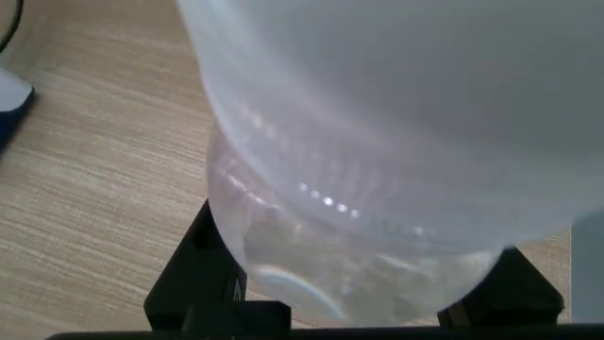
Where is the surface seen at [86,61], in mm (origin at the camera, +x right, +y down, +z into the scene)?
(-200, -99, 284)

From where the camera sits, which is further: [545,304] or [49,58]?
[49,58]

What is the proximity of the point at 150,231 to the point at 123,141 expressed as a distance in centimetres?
8.3

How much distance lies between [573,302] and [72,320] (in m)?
0.337

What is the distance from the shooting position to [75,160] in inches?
9.76

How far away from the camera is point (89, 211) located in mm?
233

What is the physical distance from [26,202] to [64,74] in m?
0.121

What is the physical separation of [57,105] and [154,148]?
0.103m

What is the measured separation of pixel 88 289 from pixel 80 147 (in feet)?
0.374

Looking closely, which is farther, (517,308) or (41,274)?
(41,274)

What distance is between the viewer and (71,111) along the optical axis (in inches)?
10.42

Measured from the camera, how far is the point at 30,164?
0.247 meters

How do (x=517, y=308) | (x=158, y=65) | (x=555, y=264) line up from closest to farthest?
1. (x=517, y=308)
2. (x=555, y=264)
3. (x=158, y=65)

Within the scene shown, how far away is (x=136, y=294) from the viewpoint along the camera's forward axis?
0.694 feet

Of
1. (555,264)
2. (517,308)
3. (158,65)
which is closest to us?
(517,308)

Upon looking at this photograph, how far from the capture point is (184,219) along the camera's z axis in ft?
0.753

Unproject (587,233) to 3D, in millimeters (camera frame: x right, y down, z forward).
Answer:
(204, 47, 218)

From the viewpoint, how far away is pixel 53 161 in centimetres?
24.8

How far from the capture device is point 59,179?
0.795 feet

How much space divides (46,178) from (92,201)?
0.046 meters

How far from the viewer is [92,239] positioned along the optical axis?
225mm

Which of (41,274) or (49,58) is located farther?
(49,58)

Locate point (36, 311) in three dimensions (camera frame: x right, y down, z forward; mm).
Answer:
(-181, 97, 208)
